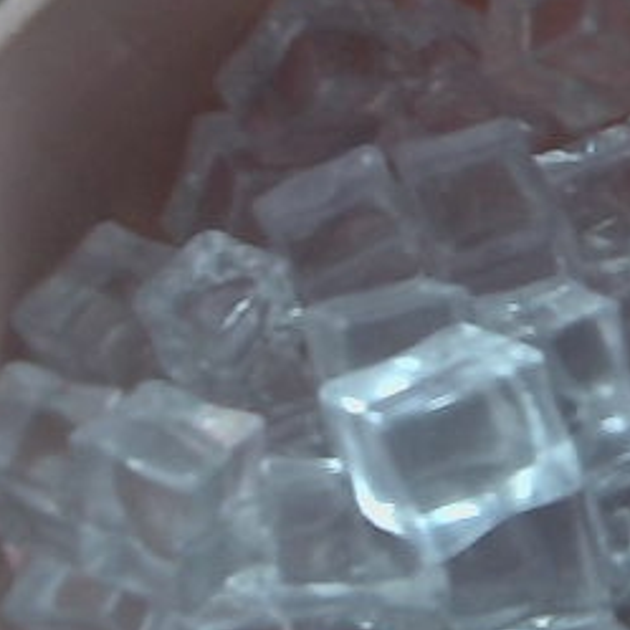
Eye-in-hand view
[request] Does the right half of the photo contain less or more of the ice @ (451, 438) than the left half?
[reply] More.
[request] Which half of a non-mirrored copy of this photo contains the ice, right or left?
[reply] Right.
